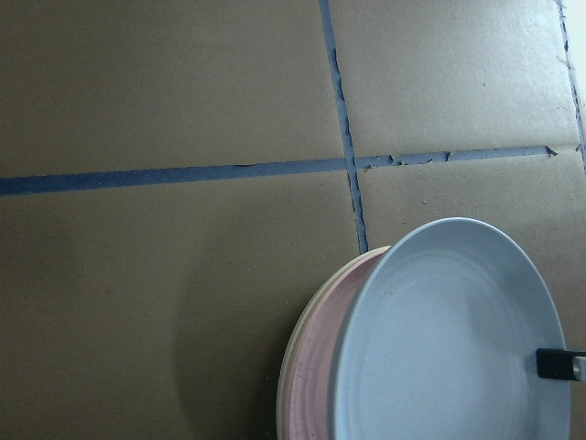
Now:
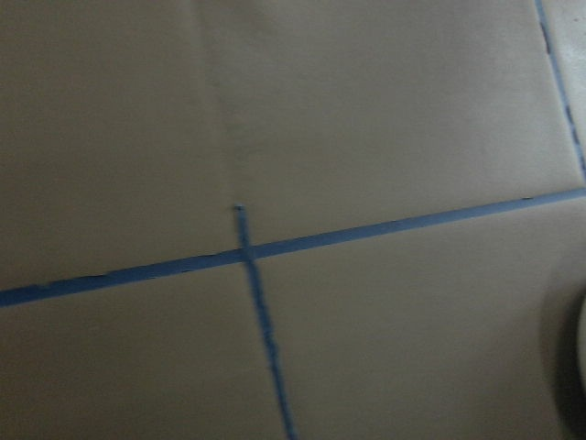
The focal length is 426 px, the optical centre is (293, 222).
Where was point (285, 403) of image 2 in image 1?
out of view
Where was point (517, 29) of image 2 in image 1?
out of view
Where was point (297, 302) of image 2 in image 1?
out of view
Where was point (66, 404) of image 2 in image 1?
out of view
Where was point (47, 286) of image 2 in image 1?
out of view
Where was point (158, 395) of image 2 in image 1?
out of view
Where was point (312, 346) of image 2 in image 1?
out of view
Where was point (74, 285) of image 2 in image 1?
out of view
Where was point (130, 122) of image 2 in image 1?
out of view
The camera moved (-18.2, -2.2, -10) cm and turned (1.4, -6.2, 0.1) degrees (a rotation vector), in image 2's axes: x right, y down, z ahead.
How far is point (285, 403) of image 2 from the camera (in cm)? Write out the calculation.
Match in image 1: out of view, so can't triangulate
Estimated depth ≈ 31.5 cm
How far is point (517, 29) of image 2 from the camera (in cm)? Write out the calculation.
Match in image 1: out of view, so can't triangulate
Estimated depth ≈ 47.5 cm
